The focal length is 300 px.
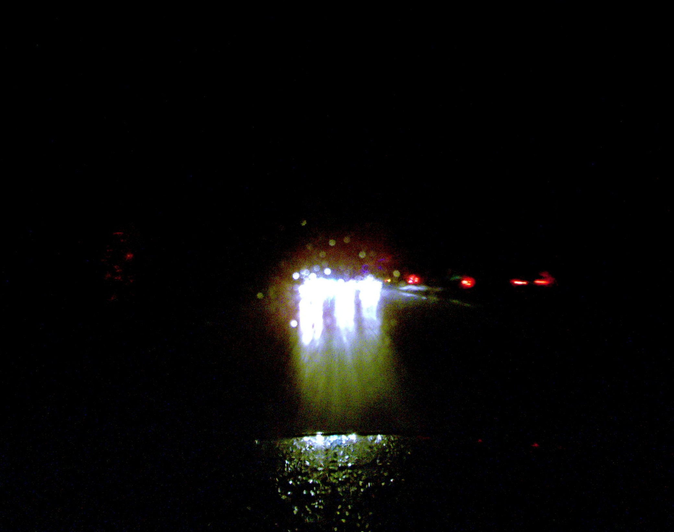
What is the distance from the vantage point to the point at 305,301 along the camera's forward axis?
25.3m

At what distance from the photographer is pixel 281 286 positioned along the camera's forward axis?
51.0 meters

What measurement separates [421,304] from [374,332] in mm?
9968

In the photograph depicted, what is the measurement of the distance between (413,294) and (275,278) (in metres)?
23.9

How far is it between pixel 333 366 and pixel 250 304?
967 inches

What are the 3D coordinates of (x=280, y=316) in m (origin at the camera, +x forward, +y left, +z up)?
(15.02, 2.89, -2.58)

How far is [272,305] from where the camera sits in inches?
896

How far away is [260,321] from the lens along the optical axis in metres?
13.3

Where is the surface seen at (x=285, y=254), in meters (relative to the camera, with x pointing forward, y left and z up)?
(43.88, 7.51, 1.69)

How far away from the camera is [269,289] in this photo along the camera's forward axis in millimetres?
38571

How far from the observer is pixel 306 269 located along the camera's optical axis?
65.8m

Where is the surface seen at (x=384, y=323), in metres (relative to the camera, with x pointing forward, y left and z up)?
(11.30, -1.86, -2.24)

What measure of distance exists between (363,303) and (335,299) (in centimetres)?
648

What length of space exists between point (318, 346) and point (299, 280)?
62.7 metres

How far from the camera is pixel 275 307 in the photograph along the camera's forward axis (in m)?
20.4

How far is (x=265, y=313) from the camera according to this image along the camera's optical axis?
16959mm

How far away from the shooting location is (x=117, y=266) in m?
16.3
